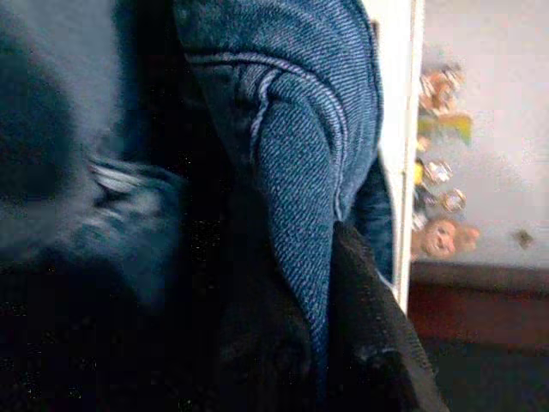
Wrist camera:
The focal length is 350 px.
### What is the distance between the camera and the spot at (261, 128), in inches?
2.8 inches.

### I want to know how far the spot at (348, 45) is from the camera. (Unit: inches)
3.1 inches.

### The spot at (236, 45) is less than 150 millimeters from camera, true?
Yes.

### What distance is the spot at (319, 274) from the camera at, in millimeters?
63 millimeters.

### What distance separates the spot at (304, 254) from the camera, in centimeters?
6.3 centimeters.

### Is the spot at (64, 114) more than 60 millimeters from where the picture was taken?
Yes.

